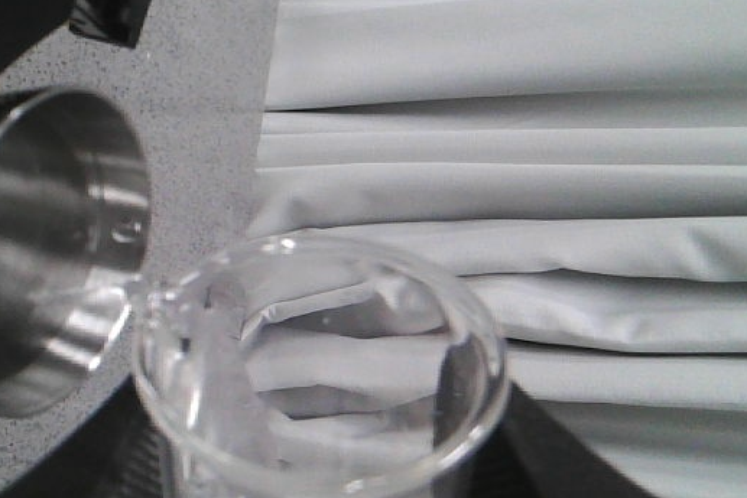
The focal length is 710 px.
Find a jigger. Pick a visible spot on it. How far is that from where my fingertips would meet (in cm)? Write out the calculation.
Where the fingertips would meet: pixel (325, 402), depth ~ 11.7 cm
Jigger: pixel (3, 210), depth ~ 10.1 cm
Forward = object depth - fingertip depth = 10.1 - 11.7 = -1.6 cm
Right of the fingertips ~ -4.6 cm
Down from the fingertips ~ -3.2 cm
Straight-line distance = sqrt(forward**2 + right**2 + down**2) = sqrt((-1.6)**2 + (-4.6)**2 + (-3.2)**2) = 5.8 cm
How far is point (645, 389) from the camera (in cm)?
48.0
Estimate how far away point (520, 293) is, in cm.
51.6
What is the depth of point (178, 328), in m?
0.101
